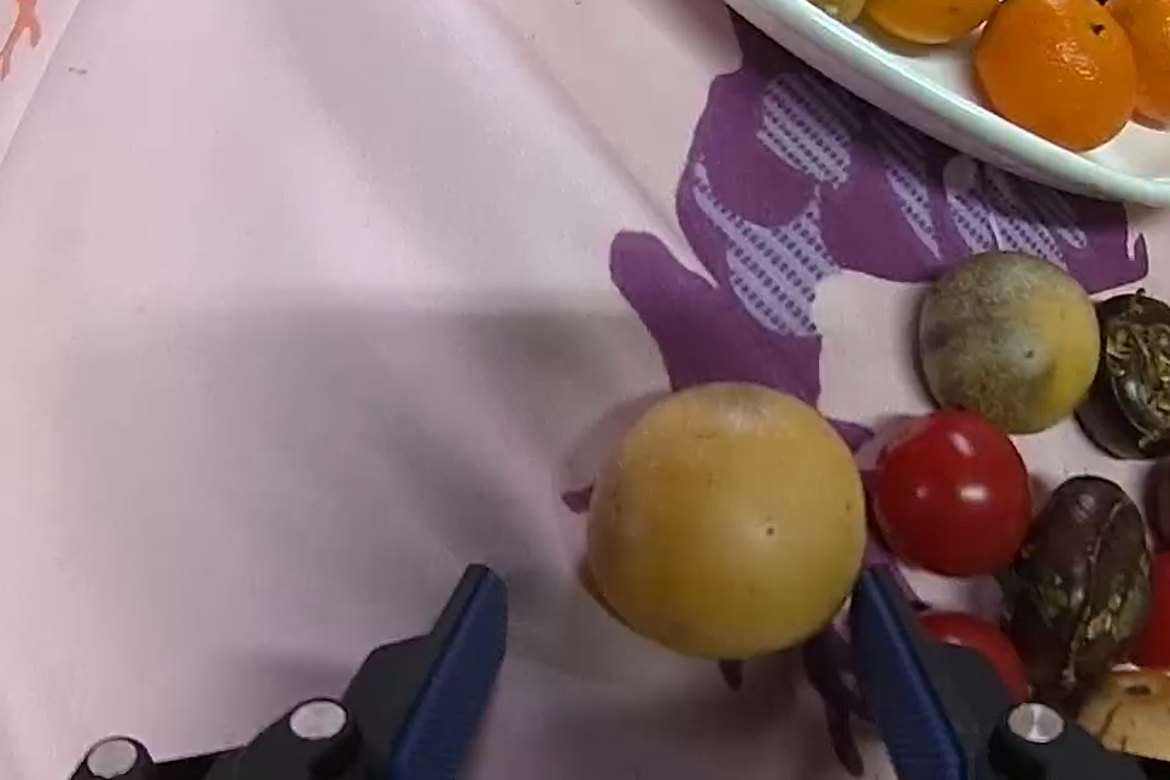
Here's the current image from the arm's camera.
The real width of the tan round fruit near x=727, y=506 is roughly 1.7 inches.
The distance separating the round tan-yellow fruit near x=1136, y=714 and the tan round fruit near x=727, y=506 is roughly 3.6 inches.
